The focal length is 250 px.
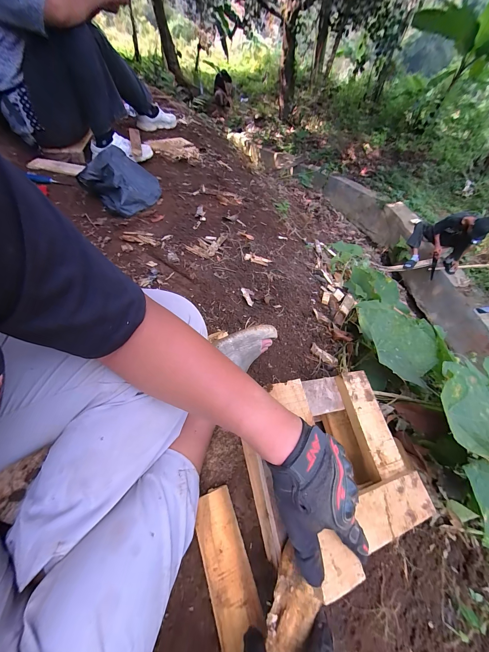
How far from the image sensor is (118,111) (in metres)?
1.070

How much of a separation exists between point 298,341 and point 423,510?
39.3 centimetres

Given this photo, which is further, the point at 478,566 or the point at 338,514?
the point at 478,566

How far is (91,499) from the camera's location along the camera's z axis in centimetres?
30.9

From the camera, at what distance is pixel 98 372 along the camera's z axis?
1.047 feet

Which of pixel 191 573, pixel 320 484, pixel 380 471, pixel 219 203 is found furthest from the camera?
pixel 219 203

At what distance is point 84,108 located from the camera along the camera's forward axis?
1083 millimetres

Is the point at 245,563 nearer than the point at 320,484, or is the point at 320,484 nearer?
the point at 320,484

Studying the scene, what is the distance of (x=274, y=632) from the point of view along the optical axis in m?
0.283

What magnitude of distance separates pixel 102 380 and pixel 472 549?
81.5 centimetres

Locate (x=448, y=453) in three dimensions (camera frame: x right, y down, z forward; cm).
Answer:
(44.5, 27.9, 53.9)

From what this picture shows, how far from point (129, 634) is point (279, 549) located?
18.8 centimetres

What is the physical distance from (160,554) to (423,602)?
47.5 cm

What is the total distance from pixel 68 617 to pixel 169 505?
124mm

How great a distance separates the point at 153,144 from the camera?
4.518ft

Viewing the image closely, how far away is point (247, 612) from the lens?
333mm

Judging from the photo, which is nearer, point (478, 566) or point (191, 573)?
point (191, 573)

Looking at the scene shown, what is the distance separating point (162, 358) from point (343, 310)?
70.0 cm

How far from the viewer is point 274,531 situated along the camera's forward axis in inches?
13.85

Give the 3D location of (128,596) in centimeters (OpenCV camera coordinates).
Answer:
(-12.2, 28.3, 25.9)

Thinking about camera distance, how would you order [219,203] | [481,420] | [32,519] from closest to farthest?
1. [32,519]
2. [481,420]
3. [219,203]

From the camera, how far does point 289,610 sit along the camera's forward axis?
289 millimetres

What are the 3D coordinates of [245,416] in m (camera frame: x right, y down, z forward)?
(0.001, 0.093, 0.254)
